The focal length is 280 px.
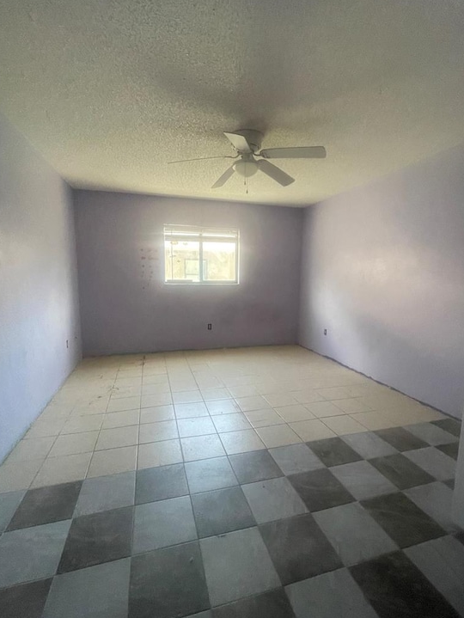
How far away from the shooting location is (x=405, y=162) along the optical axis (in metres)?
2.96

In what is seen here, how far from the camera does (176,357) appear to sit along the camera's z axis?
451cm

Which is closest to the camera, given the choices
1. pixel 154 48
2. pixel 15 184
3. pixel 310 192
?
pixel 154 48

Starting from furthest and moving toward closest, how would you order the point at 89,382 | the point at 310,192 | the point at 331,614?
the point at 310,192
the point at 89,382
the point at 331,614

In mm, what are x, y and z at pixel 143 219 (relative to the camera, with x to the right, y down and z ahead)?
(-1416, -1418, 4491)

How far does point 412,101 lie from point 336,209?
239cm

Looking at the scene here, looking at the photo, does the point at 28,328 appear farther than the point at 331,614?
Yes

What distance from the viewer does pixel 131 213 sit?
444 centimetres

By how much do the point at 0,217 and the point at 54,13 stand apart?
1352 millimetres

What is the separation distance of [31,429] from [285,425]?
2.20 m

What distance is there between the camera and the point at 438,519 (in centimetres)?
150

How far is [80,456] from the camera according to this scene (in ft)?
6.70

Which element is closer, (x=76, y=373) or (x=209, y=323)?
(x=76, y=373)

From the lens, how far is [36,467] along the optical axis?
1926 mm

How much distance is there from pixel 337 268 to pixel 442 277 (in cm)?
168

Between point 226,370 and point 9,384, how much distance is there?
7.97 ft

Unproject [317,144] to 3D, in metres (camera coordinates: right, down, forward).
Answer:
(0.80, -1.53, 2.62)

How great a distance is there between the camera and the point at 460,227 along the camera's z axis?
2.53m

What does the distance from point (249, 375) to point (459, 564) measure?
265 centimetres

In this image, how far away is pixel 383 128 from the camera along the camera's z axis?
2275mm

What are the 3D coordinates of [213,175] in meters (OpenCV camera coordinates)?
(-0.22, -1.64, 3.48)

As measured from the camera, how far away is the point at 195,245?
486cm
